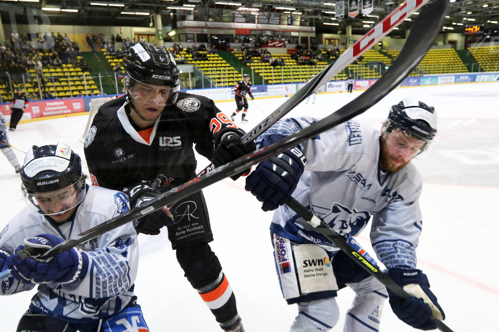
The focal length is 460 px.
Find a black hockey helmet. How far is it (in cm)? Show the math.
Location: (52, 179)
Opposite edges: (49, 145), (55, 213)
Size in pixels = sqrt((55 - 49)^2 + (213 - 145)^2) = 68 px
True size ≈ 26.1 cm
Distance = focal length * true size / size in pixels = 460 * 26.1 / 68 = 176.6 cm
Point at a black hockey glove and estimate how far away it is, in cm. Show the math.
Location: (276, 178)
Opposite edges: (257, 199), (302, 151)
Size in pixels = sqrt((302 - 257)^2 + (199 - 151)^2) = 66 px
True size ≈ 23.3 cm
Distance = focal length * true size / size in pixels = 460 * 23.3 / 66 = 162.4 cm
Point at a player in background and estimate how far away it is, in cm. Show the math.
Location: (164, 162)
Opposite edges: (132, 48), (224, 329)
Size in pixels = sqrt((224 - 132)^2 + (329 - 48)^2) = 296 px
True size ≈ 152.1 cm
Distance = focal length * true size / size in pixels = 460 * 152.1 / 296 = 236.4 cm
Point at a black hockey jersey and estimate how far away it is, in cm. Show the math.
Location: (161, 148)
Opposite edges: (87, 159), (232, 123)
Size in pixels = sqrt((232 - 87)^2 + (159 - 123)^2) = 149 px
True size ≈ 78.3 cm
Distance = focal length * true size / size in pixels = 460 * 78.3 / 149 = 241.7 cm
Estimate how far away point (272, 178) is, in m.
1.614
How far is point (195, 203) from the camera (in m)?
2.409
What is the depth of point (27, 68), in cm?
287.4
